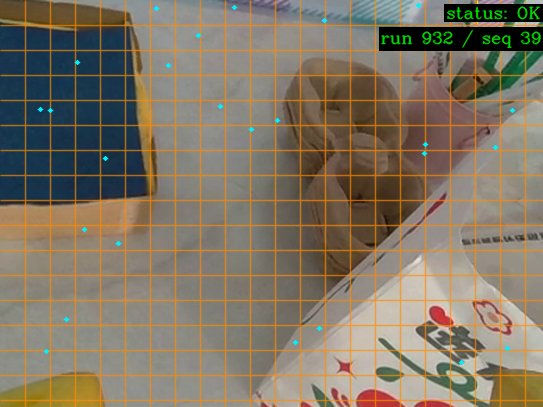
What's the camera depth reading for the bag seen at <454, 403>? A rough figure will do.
26 cm
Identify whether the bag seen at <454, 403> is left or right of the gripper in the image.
Right
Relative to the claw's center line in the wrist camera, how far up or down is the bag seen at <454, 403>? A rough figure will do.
Down: 13 cm
